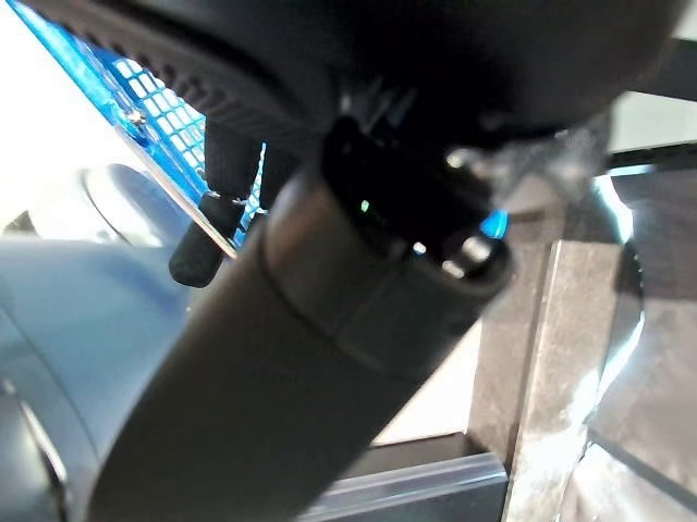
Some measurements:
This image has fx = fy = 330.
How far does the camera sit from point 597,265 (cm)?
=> 54.2 cm
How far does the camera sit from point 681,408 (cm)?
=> 49.4 cm
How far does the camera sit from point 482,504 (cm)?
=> 59.1 cm
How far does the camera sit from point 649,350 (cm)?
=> 55.8 cm
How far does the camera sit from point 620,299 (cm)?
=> 57.3 cm
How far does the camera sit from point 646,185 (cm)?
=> 47.8 cm
